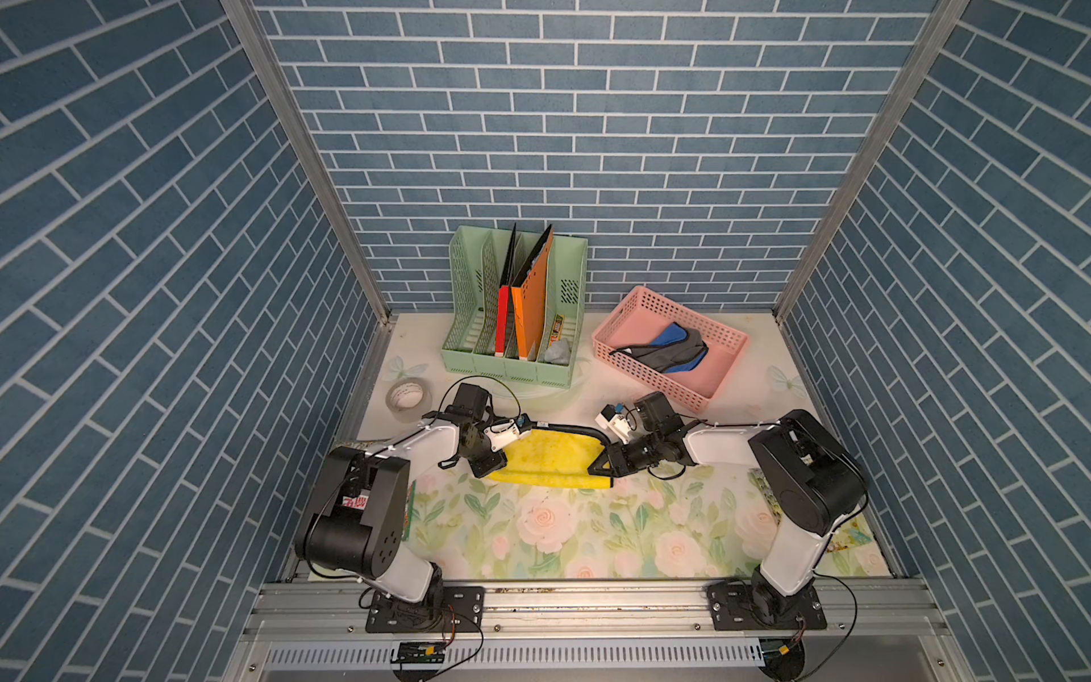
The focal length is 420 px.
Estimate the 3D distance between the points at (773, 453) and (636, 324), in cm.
71.9
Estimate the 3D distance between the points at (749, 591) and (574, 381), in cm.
57.0
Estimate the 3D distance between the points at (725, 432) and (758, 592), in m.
0.274
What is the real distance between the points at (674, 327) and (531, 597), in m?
0.744
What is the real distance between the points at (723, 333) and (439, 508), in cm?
81.2
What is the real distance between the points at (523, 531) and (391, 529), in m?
0.422
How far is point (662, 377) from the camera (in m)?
1.000
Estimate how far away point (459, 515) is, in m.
0.861
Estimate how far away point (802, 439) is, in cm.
56.2
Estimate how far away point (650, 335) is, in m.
1.172
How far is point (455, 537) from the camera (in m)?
0.834
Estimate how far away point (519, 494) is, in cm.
88.6
